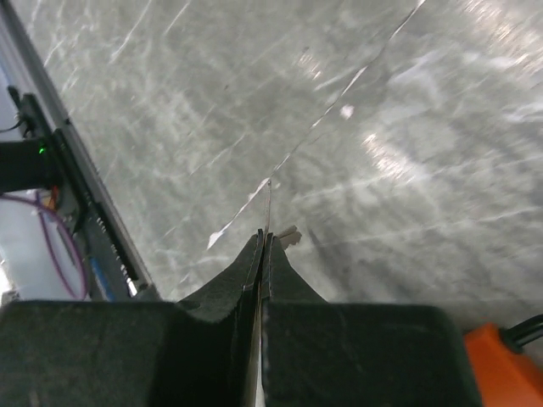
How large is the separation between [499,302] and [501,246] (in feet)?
0.080

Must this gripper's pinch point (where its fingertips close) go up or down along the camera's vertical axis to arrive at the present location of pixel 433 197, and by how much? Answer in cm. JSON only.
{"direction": "up", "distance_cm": 2.1}

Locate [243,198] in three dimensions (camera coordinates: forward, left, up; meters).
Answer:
(0.224, 0.023, 0.002)

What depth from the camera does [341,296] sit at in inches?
7.41

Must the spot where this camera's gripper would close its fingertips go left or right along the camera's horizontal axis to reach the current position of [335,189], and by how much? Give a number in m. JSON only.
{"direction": "right", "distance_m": 0.036}

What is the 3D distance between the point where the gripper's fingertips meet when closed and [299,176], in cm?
5.7

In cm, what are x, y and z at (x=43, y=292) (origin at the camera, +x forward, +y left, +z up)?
(58.4, 41.5, -16.2)

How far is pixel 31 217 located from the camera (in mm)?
544

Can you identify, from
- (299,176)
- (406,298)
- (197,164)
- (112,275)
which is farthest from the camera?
(112,275)

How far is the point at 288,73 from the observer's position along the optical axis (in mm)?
184

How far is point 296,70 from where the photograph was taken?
181 millimetres

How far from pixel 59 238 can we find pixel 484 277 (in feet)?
1.714

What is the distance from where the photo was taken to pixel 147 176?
0.299 metres

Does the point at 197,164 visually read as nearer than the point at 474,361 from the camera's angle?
No

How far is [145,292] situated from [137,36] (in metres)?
0.244

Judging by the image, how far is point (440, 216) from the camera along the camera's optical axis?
0.147 metres

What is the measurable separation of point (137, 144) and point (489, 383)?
296 millimetres

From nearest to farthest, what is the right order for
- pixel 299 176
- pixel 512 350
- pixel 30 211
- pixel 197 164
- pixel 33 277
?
pixel 512 350
pixel 299 176
pixel 197 164
pixel 30 211
pixel 33 277

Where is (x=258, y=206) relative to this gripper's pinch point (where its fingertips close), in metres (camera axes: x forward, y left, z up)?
(0.068, 0.007, 0.015)

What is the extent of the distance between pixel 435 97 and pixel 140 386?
0.488 feet

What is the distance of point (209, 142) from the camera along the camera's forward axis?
0.776ft

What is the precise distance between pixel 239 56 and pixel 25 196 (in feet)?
1.567

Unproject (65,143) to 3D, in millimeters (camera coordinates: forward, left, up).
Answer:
(410, 263, 72)

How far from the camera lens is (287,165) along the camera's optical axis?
0.644ft

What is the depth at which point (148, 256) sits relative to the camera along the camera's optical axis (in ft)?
1.059

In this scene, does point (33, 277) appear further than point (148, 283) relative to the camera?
Yes

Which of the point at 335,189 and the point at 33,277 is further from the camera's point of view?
the point at 33,277
